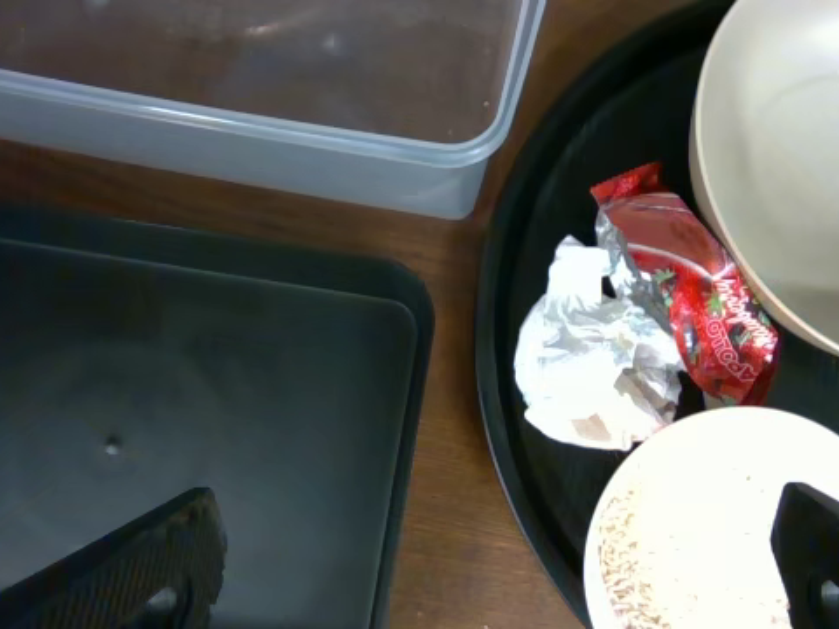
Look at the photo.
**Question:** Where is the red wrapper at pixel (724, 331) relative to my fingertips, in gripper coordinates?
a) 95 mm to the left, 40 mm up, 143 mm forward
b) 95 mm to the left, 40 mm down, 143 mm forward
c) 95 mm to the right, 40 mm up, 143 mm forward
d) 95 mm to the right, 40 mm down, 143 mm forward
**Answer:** d) 95 mm to the right, 40 mm down, 143 mm forward

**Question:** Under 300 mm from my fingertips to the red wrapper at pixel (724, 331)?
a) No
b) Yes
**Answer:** b) Yes

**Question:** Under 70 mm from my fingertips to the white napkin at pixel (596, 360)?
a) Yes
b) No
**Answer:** b) No

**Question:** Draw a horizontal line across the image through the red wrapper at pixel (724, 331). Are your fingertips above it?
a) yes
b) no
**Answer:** b) no

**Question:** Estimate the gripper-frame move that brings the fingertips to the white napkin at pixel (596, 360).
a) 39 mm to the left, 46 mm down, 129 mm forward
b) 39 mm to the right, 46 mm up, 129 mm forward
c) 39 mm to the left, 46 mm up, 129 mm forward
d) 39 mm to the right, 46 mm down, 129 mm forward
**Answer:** d) 39 mm to the right, 46 mm down, 129 mm forward

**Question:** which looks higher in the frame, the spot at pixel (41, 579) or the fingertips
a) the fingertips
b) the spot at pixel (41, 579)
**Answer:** a) the fingertips

